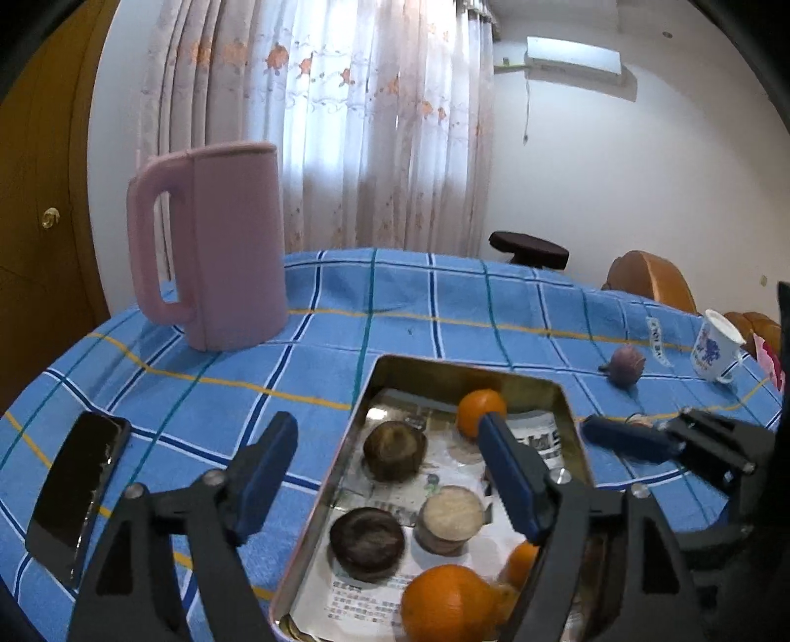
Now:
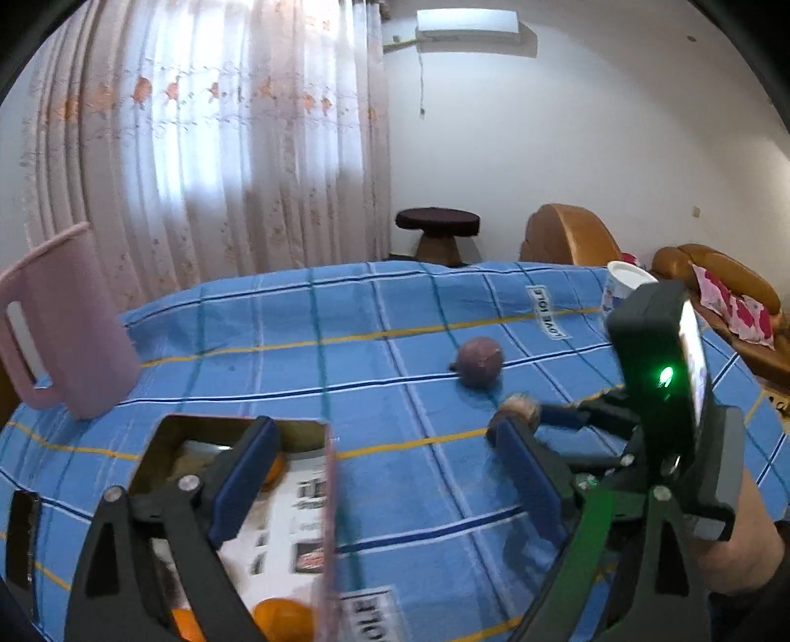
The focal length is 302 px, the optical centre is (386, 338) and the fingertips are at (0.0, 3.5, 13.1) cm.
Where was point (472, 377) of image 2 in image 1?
[623, 377]
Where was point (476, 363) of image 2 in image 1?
[630, 364]
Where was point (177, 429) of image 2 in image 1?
[385, 374]
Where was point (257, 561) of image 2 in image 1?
[488, 511]
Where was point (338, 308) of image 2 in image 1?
[509, 301]
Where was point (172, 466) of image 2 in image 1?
[367, 414]
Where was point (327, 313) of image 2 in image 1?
[499, 302]
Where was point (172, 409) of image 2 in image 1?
[351, 356]
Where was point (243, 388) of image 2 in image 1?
[431, 351]
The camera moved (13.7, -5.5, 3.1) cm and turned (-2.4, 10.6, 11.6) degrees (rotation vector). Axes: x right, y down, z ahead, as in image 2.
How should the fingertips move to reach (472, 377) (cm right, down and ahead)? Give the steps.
Match in image 1: (623, 377)
Lens distortion: too large to triangulate
Depth ≈ 27.5 cm
Right of the camera ≈ 8.1 cm
Down from the camera ≈ 3.7 cm
Offset = (right, down, depth) − fingertips = (8.1, 3.7, 27.5) − (0.0, 3.5, 13.1) = (8.1, 0.2, 14.4) cm
Is that point where the fingertips would close? no
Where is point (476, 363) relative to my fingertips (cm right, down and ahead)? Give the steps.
Match in image 1: (630, 364)
Lens distortion: too large to triangulate
Depth ≈ 26.9 cm
Right of the camera ≈ 8.3 cm
Down from the camera ≈ 2.3 cm
Offset = (right, down, depth) − fingertips = (8.3, 2.3, 26.9) − (0.0, 3.5, 13.1) = (8.3, -1.2, 13.8) cm
Is that point where the fingertips would close? no
